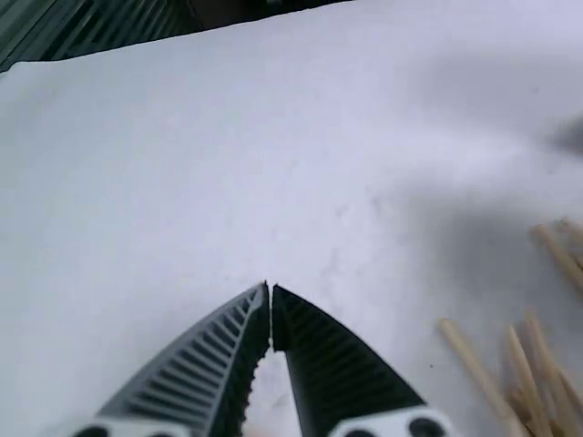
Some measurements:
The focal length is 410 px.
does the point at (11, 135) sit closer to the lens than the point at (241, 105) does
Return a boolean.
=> False
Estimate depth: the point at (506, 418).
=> 0.169 m
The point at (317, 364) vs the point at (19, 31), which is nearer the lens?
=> The point at (317, 364)
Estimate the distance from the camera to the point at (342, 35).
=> 0.354 m
